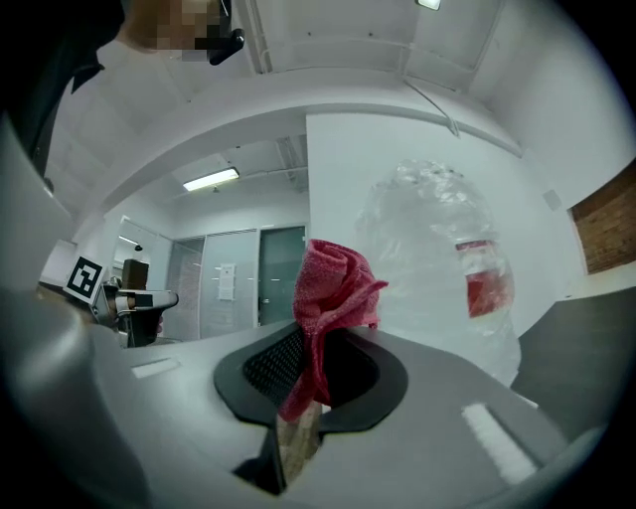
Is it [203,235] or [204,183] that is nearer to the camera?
[204,183]

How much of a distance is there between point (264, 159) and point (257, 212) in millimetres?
936

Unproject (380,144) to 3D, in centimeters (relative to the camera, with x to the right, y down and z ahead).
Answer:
(32.4, -53.3, 63.3)

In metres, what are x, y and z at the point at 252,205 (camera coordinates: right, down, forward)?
(-1.169, -0.822, 2.585)

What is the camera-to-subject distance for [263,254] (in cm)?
237.7

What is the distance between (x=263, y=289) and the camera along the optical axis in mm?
2237

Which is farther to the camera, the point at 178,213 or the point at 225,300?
the point at 178,213

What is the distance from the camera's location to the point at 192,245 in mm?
2539

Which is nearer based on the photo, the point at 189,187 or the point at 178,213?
the point at 189,187

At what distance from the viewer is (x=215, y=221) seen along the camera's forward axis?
2.563 metres

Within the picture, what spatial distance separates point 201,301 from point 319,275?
10.080ft

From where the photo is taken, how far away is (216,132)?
0.678 metres

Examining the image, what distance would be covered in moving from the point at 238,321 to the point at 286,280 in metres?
1.047

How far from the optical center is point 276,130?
2.464ft

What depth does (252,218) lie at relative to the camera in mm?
2510

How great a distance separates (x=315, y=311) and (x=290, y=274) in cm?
220.3

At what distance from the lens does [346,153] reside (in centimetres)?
61.2
